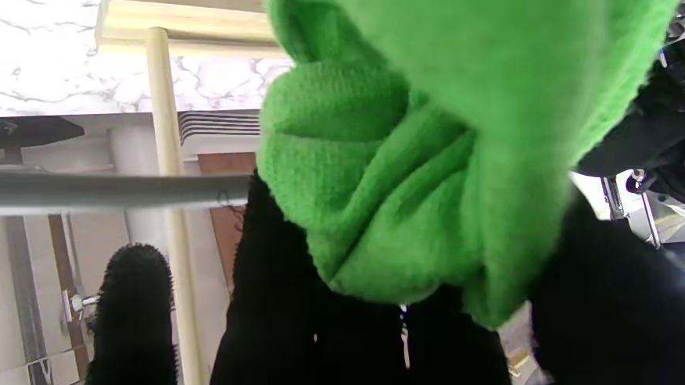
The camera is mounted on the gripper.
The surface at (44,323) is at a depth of forty-three centimetres.
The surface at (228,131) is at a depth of fifty-nine centimetres.
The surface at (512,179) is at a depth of seven centimetres.
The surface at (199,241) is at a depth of fifty-four centimetres.
